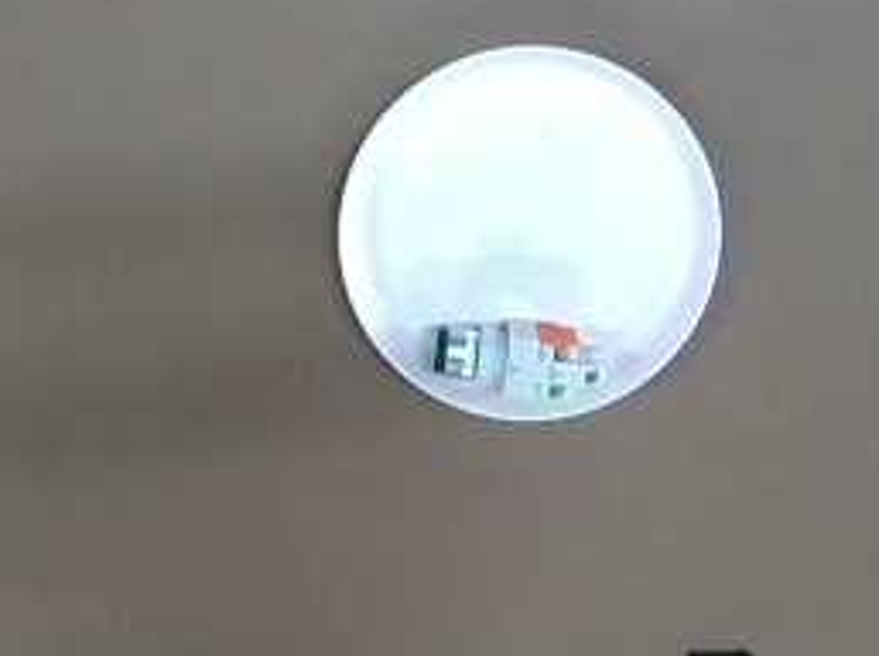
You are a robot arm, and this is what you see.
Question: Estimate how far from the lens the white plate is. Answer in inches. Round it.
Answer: approximately 26 in

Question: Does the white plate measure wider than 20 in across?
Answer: no

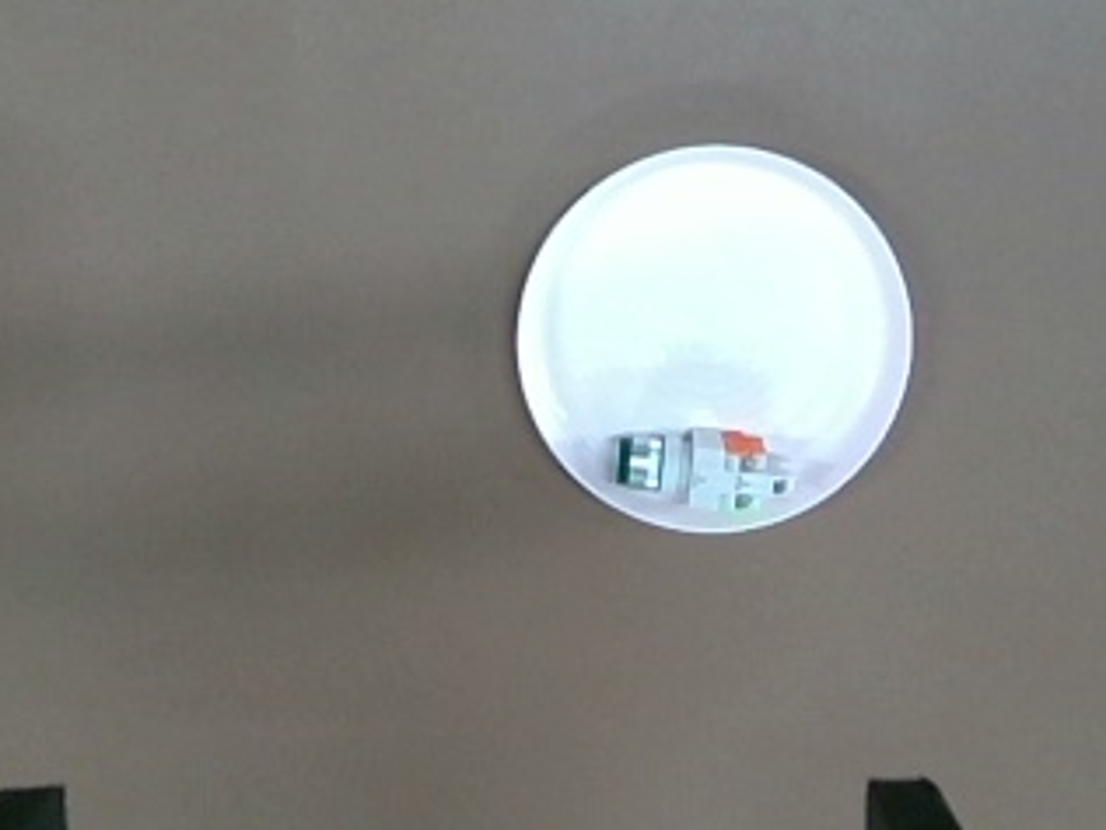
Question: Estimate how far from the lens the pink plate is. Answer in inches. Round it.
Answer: approximately 26 in

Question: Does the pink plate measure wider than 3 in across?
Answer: yes

